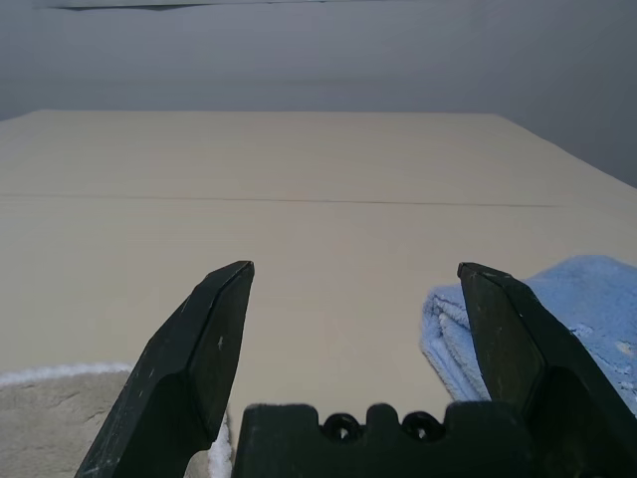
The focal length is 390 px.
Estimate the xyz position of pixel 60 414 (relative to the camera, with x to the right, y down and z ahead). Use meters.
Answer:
(-0.130, 0.090, 0.199)

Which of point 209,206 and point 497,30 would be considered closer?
point 209,206

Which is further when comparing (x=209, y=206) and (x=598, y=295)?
(x=209, y=206)

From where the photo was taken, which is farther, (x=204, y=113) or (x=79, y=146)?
(x=204, y=113)

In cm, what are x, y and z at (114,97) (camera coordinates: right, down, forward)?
(-52.5, -37.5, 103.0)

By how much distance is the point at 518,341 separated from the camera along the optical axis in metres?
0.09

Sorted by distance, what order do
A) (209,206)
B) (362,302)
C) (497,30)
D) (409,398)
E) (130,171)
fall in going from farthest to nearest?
(497,30)
(130,171)
(209,206)
(362,302)
(409,398)

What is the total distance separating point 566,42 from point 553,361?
1138 mm

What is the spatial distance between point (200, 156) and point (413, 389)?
0.54 m

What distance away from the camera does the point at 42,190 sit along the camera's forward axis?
0.52 meters

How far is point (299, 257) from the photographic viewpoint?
0.35 meters

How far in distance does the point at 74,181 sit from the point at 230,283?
1.829 ft

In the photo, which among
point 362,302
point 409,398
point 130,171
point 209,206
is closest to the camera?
point 409,398

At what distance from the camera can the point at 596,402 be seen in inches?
2.64

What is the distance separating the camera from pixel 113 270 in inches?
13.17

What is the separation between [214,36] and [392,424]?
1043 millimetres

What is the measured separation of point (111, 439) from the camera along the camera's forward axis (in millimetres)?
66

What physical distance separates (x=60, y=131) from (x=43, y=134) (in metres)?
0.04

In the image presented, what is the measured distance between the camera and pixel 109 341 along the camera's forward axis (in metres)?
0.26

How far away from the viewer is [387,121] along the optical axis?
892 millimetres

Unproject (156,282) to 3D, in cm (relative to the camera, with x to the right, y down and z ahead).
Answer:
(-12.7, 3.5, 31.8)

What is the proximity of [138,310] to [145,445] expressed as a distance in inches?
9.32

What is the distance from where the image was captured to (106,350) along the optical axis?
24.8 centimetres
